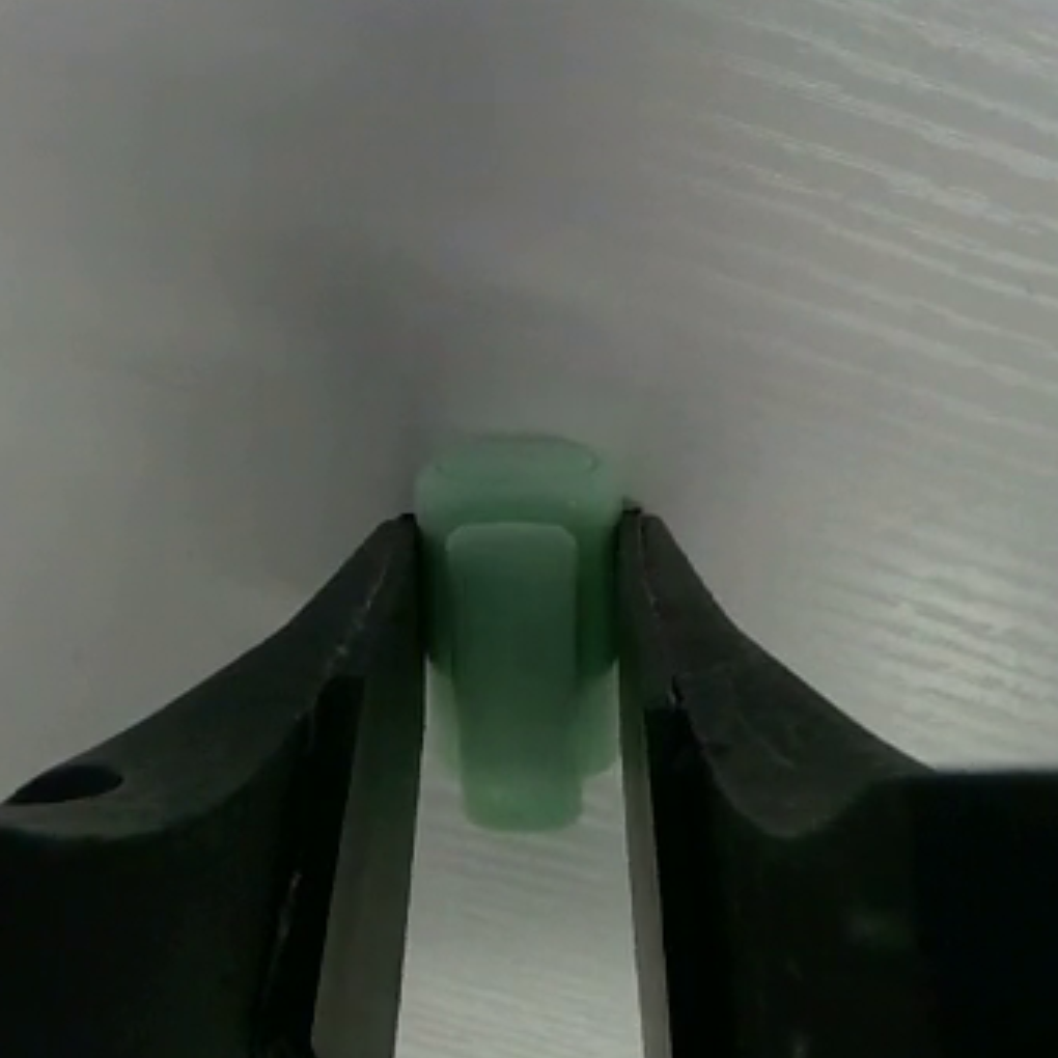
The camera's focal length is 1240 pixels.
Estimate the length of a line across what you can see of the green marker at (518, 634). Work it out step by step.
Real span ≈ 4.8 cm
Endpoints: (518, 440), (518, 829)
Span in the image = 829 − 440 = 389 px
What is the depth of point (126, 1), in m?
0.13
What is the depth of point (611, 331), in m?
0.14
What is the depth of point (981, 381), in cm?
14.2
